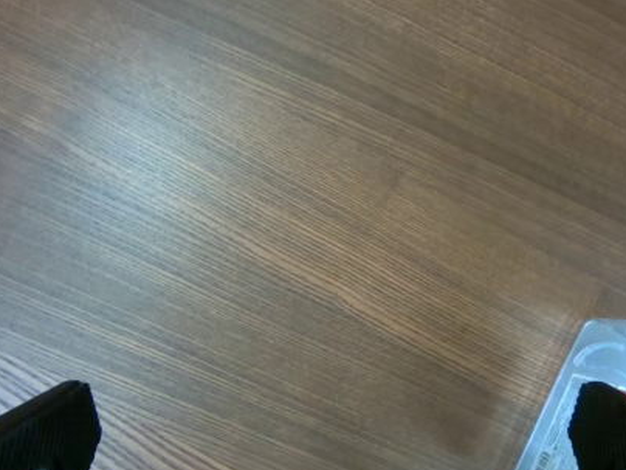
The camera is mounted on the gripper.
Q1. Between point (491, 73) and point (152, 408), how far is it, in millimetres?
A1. 321

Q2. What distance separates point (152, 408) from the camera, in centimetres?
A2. 32.1

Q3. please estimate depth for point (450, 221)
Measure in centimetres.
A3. 34.1

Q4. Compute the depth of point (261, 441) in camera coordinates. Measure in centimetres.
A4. 32.3

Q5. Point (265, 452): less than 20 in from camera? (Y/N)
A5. Y

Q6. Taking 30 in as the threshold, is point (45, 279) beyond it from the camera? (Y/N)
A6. N

